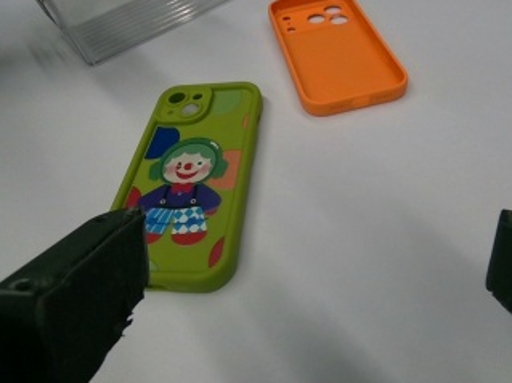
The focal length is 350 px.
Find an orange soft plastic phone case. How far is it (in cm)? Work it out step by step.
Location: (349, 74)
Endpoints: (289, 67), (378, 34)
Size in the image = sqrt((378 - 289)^2 + (67 - 34)^2) = 95 px
Physical size: about 7.5 cm
Distance from the camera = focal length * physical size / size in the image = 350 * 7.5 / 95 = 27.6 cm
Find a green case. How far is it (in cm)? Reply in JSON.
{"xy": [186, 178], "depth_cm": 20.4}
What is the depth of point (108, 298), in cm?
7.0
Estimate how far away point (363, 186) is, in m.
0.199
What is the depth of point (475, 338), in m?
0.145
